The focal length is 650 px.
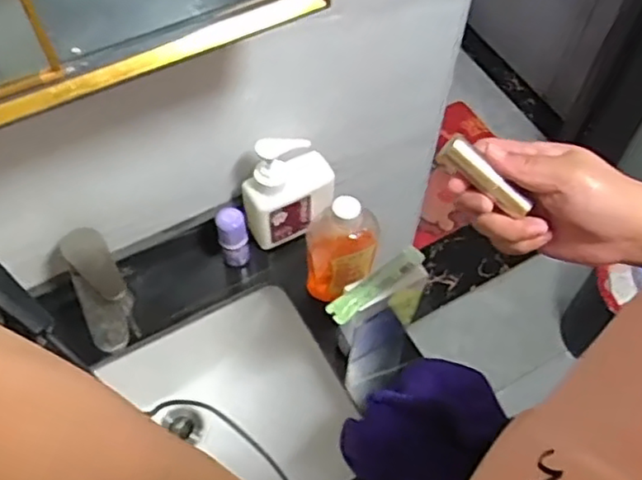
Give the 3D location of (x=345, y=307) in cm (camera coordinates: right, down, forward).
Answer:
(2.4, 6.7, 64.6)

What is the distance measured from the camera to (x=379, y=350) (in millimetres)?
805

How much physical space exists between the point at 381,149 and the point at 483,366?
100.7cm

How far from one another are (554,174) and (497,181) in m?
0.04

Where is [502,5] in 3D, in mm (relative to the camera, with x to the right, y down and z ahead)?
(533, -686, 1893)

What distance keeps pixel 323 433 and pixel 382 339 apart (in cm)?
14.5

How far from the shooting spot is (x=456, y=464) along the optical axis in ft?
2.17

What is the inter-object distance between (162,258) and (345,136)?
11.76 inches

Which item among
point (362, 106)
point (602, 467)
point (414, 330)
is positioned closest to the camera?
point (602, 467)

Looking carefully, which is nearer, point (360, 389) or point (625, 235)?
point (625, 235)

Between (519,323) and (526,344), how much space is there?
62 mm

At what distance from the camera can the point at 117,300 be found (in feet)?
2.23

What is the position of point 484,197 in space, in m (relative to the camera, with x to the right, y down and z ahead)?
(0.118, -0.031, 0.465)

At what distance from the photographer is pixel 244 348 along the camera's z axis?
929 mm

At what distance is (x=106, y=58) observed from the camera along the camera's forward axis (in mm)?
470

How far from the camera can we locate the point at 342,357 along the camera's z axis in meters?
0.79

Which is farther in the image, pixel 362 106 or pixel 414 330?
pixel 414 330

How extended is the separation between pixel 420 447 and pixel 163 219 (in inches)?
16.36

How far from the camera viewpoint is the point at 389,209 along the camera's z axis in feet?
3.55

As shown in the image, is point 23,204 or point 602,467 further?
point 23,204

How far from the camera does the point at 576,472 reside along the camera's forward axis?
0.26m

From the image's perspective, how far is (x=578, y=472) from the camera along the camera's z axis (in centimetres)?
26.1

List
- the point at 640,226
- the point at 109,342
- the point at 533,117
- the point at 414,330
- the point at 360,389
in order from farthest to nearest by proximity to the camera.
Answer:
the point at 533,117 → the point at 414,330 → the point at 360,389 → the point at 109,342 → the point at 640,226
